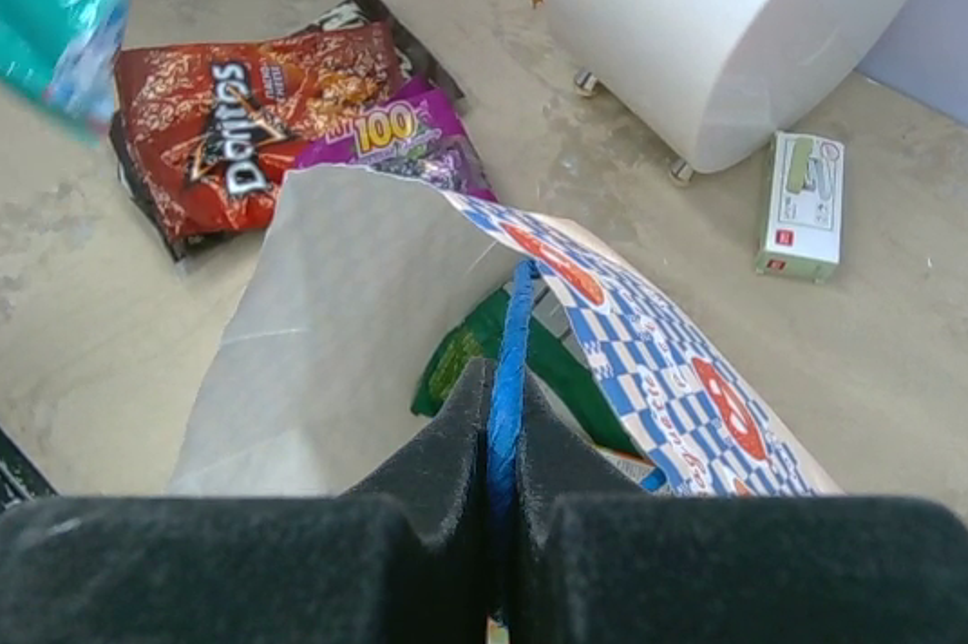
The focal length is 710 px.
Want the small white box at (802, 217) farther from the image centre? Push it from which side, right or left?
Left.
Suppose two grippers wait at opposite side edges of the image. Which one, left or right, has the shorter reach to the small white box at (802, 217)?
Right.
